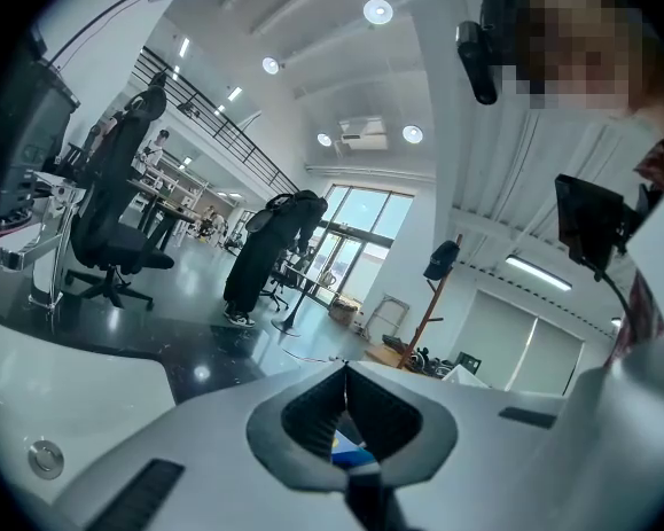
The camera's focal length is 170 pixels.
distance camera to point 504,227: 6 ft.
distance camera to point 408,151: 14 ft.
distance camera to point 196,340: 1 ft.
distance camera to point 382,232: 16 ft.
distance camera to point 318,126: 18 ft.
distance camera to point 189,256: 9 ft.
depth to point 445,291: 11 ft.
est. distance point 382,232 to point 189,256: 16 ft.
